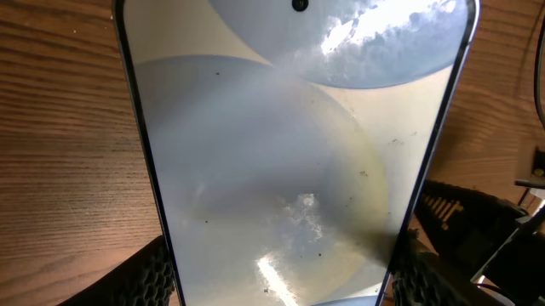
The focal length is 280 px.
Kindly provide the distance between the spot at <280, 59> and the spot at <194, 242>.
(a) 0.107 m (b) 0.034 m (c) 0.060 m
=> (c)
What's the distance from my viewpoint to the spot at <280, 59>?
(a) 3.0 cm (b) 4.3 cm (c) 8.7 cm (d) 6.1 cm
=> (d)
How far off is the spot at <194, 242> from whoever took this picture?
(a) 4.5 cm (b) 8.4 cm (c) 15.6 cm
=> (b)
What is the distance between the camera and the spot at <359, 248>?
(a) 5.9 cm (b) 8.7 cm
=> (b)
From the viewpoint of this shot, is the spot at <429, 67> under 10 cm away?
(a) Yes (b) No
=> (a)
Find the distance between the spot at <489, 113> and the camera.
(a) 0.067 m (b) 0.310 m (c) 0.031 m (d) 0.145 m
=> (b)
